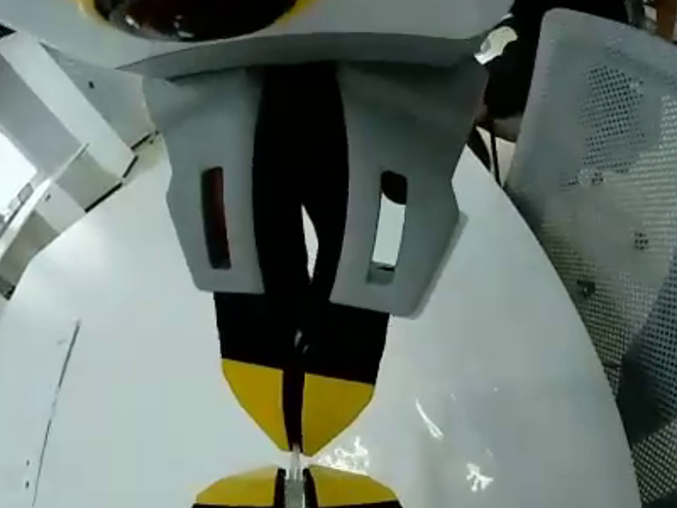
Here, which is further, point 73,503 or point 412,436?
point 73,503

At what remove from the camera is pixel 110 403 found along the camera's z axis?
301mm

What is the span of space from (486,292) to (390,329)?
0.250 feet

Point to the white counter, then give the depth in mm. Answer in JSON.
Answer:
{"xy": [109, 402], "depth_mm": 303}

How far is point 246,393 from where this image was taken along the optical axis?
4.39 inches

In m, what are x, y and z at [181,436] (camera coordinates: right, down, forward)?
(-0.127, 0.150, 0.247)

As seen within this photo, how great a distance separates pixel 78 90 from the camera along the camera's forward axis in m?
3.02

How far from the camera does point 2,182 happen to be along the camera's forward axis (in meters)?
3.21

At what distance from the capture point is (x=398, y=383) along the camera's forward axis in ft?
0.73

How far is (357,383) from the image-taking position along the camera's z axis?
0.344ft

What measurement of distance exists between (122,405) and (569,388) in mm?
392

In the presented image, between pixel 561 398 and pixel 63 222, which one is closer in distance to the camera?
pixel 561 398

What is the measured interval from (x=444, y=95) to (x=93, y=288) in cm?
59.8

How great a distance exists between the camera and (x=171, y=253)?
442mm

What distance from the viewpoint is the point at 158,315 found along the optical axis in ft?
1.20

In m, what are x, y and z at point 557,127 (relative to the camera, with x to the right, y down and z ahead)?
(0.166, -0.098, 0.219)

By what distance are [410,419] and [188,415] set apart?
0.18 meters

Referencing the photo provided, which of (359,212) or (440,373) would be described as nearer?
(359,212)
